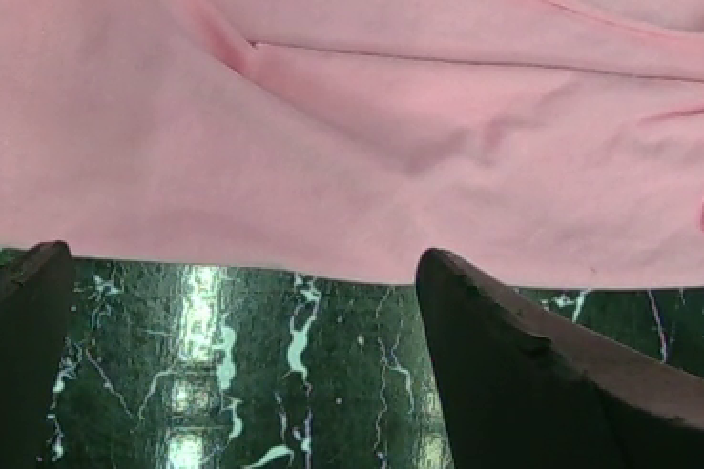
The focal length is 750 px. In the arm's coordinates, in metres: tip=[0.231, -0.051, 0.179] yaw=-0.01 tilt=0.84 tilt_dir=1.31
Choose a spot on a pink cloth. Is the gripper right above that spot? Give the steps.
Pink cloth: at (321, 10)
Where the gripper would land: (145, 194)
Gap right in the image ≈ 0.077 m
Gap up in the image ≈ 0.079 m
Image right, in the arm's axes = (cos(yaw), sin(yaw)) = (cos(-0.01), sin(-0.01)) = (1.000, -0.010)
Image up, in the arm's axes = (-sin(yaw), cos(yaw)) = (0.010, 1.000)
Move = gap right × image right + gap up × image up = 0.077 × (1.000, -0.010) + 0.079 × (0.010, 1.000) = (0.078, 0.078) m
New position = tip + move = (0.231, -0.051) + (0.078, 0.078) = (0.309, 0.027) m
Distance to move = √(0.078² + 0.078²) = 0.110 m
Lined up (within 0.02 m)? 0.110 ≥ 0.02, so no
